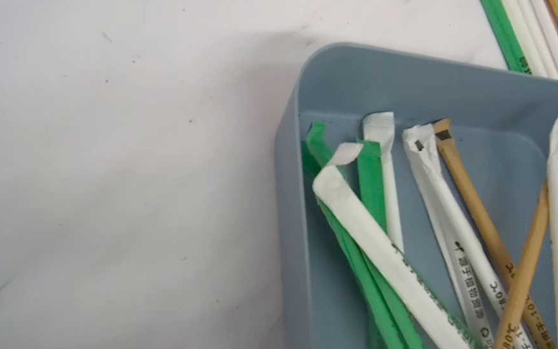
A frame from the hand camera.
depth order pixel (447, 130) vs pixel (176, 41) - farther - pixel (447, 130)
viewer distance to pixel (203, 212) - 16.7 centimetres
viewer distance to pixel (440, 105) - 20.5 centimetres
